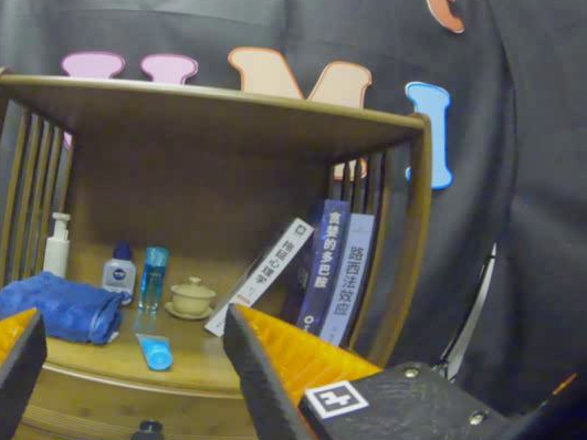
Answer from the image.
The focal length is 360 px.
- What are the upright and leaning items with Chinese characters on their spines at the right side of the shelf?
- Books
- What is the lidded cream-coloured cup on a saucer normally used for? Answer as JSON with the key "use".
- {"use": "brewing and drinking tea"}
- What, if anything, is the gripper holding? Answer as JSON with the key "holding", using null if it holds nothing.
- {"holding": null}
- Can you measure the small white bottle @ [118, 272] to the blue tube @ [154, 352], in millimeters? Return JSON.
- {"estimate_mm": 243}
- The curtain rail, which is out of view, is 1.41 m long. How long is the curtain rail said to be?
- 1.41 m
